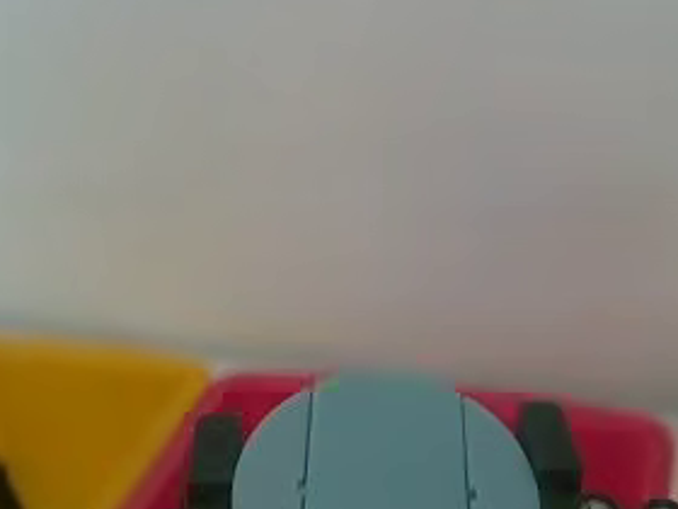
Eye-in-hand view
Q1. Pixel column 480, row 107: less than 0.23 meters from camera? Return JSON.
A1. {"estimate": false}

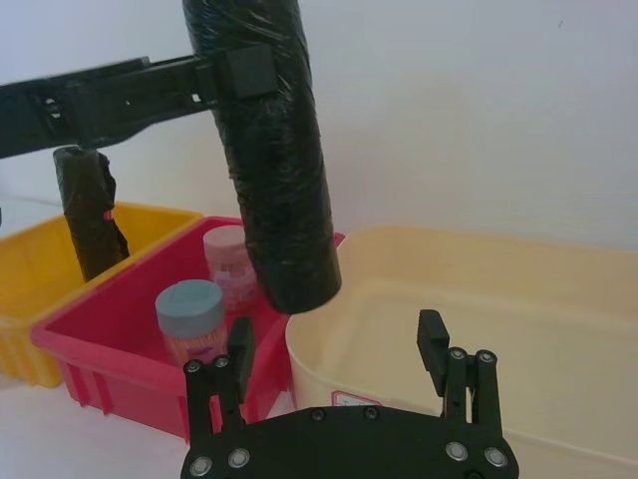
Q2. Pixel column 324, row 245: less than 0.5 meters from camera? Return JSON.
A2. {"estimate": true}

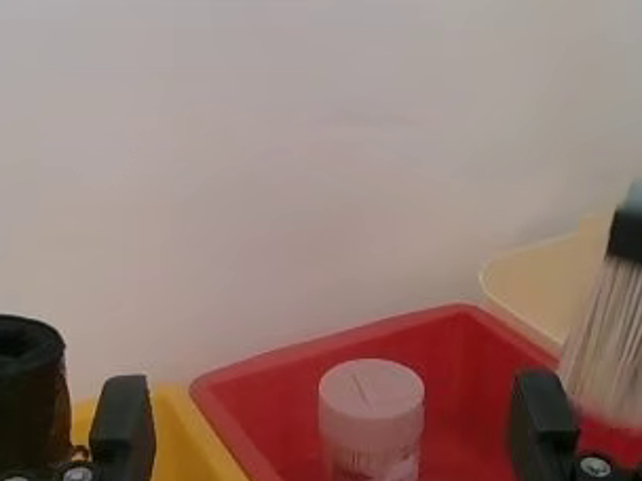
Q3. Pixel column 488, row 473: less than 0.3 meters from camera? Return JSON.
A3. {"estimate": false}

